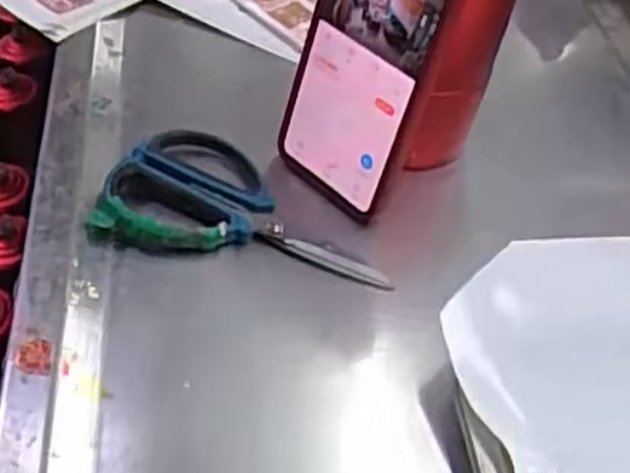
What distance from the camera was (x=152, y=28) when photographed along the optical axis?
645mm

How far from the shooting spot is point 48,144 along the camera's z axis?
0.517 meters

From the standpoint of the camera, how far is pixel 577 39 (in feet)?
2.723

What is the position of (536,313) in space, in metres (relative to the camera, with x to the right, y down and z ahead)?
(0.110, 0.038, 0.441)

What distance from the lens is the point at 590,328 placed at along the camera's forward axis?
1.440 ft

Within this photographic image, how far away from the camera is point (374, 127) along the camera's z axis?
48.1cm

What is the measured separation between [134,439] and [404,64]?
22.6cm

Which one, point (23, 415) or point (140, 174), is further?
point (140, 174)

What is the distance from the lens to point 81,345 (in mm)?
429

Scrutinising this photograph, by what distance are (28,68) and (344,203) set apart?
854 millimetres

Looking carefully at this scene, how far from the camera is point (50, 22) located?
59.6 centimetres

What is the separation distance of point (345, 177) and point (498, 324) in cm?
13.0

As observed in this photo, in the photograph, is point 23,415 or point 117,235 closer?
point 23,415

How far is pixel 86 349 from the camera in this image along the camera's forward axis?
429 millimetres

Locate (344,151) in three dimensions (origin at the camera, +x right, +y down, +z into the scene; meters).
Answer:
(0.017, -0.049, 0.504)

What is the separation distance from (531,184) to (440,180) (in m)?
0.067

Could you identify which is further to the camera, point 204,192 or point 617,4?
point 617,4

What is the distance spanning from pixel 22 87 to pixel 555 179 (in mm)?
857

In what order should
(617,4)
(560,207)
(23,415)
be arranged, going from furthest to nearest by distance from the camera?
1. (617,4)
2. (560,207)
3. (23,415)

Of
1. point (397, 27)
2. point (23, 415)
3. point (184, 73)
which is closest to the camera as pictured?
point (23, 415)

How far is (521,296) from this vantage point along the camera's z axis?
1.454ft

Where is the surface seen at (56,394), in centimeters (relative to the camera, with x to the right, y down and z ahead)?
(-11.7, 7.1, 40.8)

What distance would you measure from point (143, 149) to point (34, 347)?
138 millimetres
